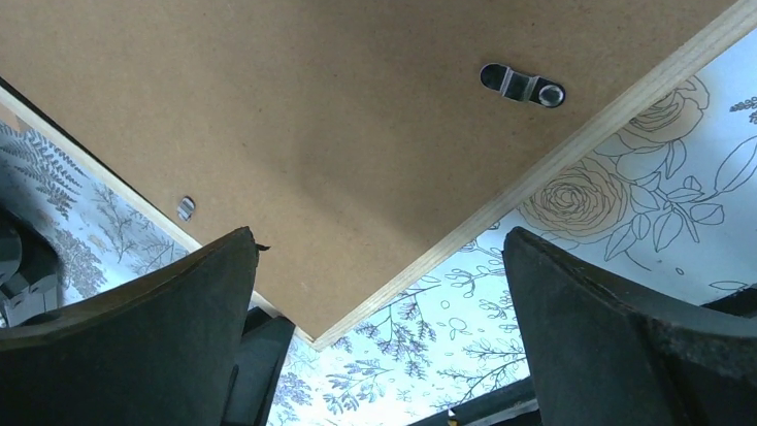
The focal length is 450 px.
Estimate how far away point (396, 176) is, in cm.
15.7
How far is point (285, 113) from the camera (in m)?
0.163
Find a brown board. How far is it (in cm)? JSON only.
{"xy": [254, 62], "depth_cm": 15.6}
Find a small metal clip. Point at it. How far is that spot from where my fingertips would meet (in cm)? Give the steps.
Where the fingertips would meet: pixel (379, 238), depth ≈ 14.9 cm
Small metal clip: pixel (521, 88), depth ≈ 12.0 cm
Ahead = object depth - fingertip depth = 12.0 - 14.9 = -2.9 cm
Right of the fingertips ≈ 3.9 cm
Down from the fingertips ≈ -4.4 cm
Distance = √(ahead² + right² + down²) = √((-2.9)² + 3.9² + (-4.4)²) = 6.6 cm
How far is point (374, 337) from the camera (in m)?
0.262
